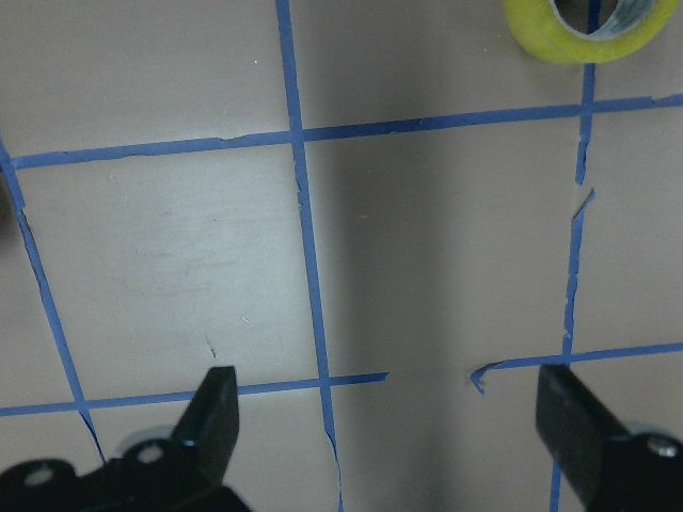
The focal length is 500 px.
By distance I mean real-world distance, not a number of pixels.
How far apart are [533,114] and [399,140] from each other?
0.11 metres

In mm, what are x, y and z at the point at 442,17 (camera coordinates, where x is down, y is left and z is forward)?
(-181, -70, 380)

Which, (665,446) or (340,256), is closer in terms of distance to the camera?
(665,446)

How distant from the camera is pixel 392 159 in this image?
1.359 ft

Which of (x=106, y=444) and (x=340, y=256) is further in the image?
(x=106, y=444)

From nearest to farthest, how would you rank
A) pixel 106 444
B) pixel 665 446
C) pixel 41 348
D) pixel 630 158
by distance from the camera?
1. pixel 665 446
2. pixel 630 158
3. pixel 41 348
4. pixel 106 444

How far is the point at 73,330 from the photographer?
1.486 feet

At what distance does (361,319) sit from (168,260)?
7.08 inches

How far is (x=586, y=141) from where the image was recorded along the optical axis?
41.7 centimetres

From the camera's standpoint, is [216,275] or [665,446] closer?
[665,446]

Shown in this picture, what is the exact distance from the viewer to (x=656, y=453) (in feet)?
0.31

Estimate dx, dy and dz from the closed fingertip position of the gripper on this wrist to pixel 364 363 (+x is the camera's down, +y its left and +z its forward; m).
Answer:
(0.066, -0.002, 0.320)

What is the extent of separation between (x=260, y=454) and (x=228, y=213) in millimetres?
256

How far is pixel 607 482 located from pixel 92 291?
1.476 ft

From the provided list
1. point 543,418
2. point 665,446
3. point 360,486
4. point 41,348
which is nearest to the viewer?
point 665,446

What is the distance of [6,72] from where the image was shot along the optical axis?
1.235 ft

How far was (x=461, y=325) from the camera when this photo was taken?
470mm

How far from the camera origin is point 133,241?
427 mm

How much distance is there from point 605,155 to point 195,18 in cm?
34.7

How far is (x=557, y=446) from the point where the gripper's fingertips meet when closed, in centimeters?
5.3

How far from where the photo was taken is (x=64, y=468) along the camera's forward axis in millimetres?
95

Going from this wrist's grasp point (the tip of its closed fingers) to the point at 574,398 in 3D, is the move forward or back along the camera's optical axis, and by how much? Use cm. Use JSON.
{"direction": "back", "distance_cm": 3.9}

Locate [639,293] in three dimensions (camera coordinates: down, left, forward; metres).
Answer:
(0.037, -0.272, 0.468)

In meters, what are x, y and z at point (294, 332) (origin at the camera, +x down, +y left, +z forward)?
(0.073, 0.052, 0.465)

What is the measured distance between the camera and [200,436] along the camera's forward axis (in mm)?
110

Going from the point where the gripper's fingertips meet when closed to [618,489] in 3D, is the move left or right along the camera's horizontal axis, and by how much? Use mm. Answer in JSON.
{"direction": "right", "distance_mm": 33}

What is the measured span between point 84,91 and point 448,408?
1.411 ft
